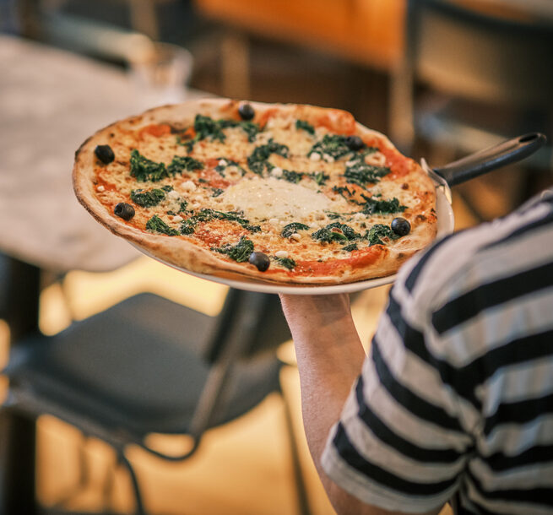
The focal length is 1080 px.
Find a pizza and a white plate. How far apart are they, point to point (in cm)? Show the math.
Pizza: pixel (257, 192), depth ~ 103.0 cm
White plate: pixel (333, 289), depth ~ 89.3 cm
Offset in the image plane ~ 10.9 cm
Depth offset = 103.0 - 89.3 = 13.7 cm
Straight-line distance = sqrt(offset in the image plane**2 + depth offset**2) = sqrt(10.9**2 + 13.7**2) = 17.5 cm
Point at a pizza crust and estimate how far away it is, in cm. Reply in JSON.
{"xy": [209, 258], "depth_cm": 91.1}
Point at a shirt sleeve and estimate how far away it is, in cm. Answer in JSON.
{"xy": [399, 419], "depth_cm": 76.6}
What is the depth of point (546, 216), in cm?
72.5
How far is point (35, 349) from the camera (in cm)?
136.8
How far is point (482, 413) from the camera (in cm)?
75.6
